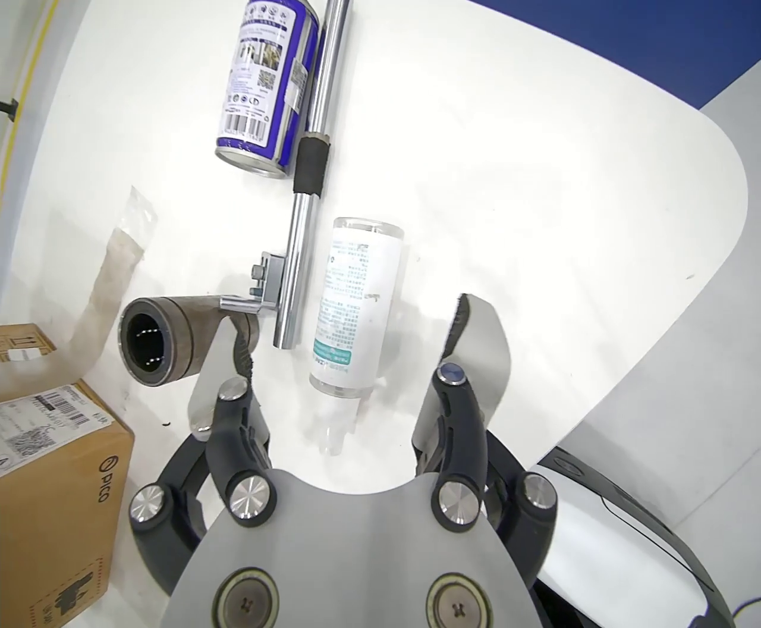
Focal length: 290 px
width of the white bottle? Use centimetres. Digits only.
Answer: 3.7
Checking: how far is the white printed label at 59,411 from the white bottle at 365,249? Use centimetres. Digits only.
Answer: 33.5
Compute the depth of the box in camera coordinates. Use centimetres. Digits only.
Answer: 22.7
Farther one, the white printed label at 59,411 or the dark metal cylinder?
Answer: white printed label
